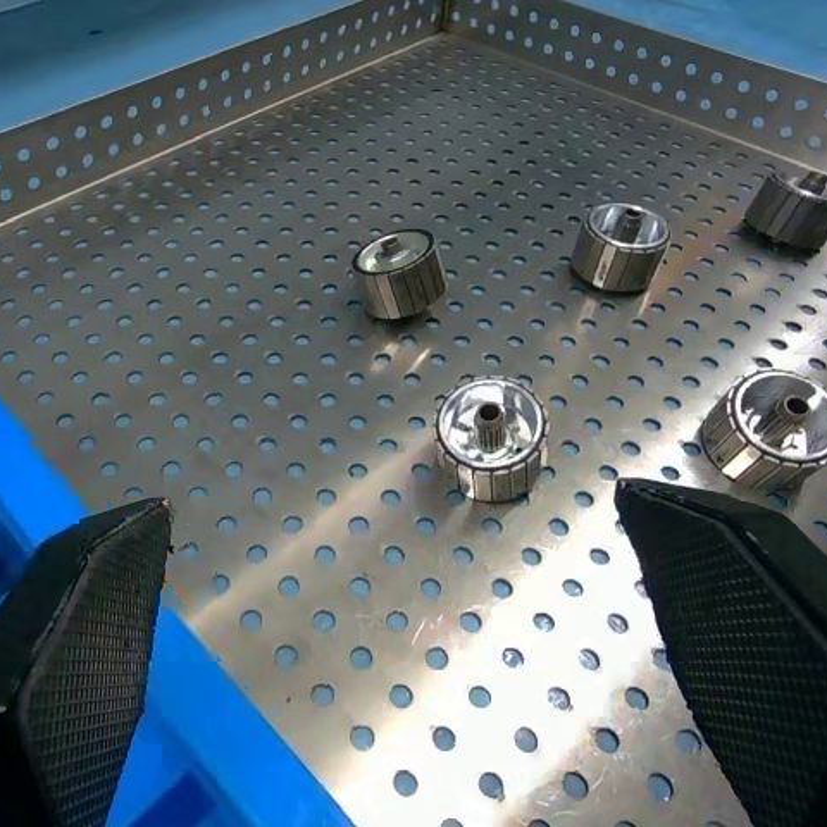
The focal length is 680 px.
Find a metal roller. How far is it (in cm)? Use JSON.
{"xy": [777, 426], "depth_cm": 23.0}
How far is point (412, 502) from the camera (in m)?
0.24
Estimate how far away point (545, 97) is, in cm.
44.5
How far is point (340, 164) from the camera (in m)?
0.39
